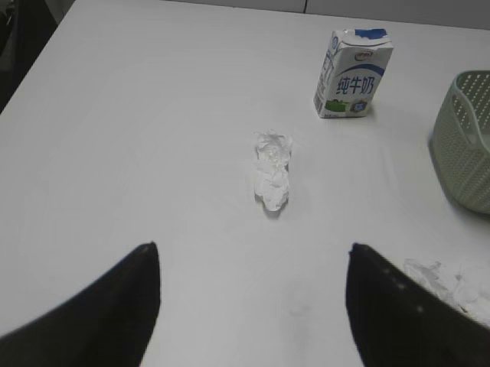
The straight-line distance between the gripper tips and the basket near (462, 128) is three hundred fifty-one millimetres.
